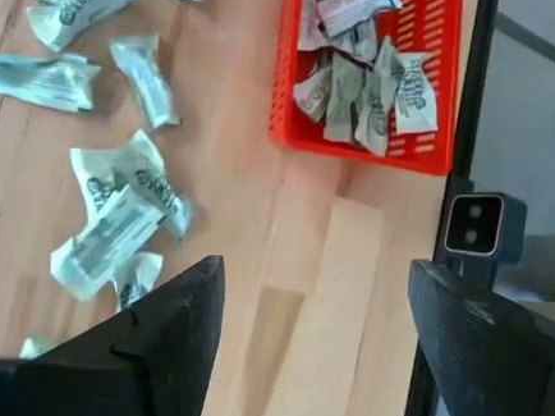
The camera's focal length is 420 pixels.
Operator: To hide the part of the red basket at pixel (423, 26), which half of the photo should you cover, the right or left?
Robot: right
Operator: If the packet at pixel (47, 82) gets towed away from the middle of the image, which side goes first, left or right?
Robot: left
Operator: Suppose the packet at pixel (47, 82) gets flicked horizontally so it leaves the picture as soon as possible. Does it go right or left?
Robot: left
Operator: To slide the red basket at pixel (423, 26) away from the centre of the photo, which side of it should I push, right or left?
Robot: left
